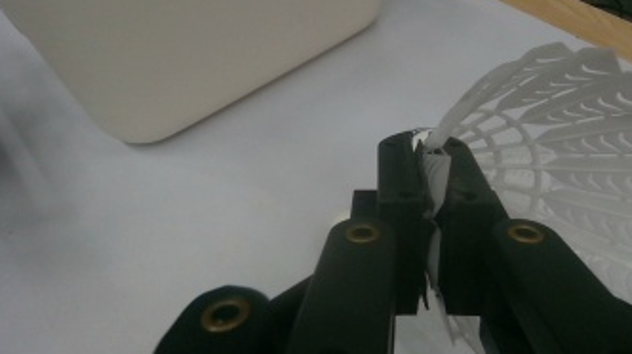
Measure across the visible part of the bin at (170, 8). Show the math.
True size ≈ 22.3 cm
Edges: (18, 30), (360, 30)
Apparent size = 360 - 18 = 342 px
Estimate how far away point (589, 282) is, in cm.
5.8
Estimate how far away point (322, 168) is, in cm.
27.5
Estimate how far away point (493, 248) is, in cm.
6.8
